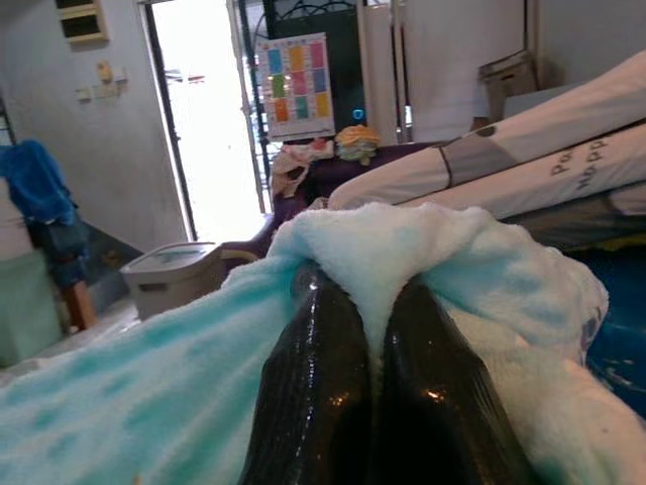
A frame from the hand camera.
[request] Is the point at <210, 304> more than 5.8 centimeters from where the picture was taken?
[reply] Yes.
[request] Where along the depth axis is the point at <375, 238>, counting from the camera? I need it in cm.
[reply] ~8.3 centimeters.
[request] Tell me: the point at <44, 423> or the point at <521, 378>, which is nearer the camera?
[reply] The point at <521, 378>.
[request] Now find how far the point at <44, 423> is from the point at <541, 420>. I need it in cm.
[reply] ~11.6 centimeters.
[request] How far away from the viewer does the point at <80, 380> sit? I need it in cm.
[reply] ~11.5 centimeters.
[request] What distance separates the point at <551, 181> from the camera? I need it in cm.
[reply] ~67.4 centimeters.
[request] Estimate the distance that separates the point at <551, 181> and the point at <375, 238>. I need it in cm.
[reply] ~70.1 centimeters.
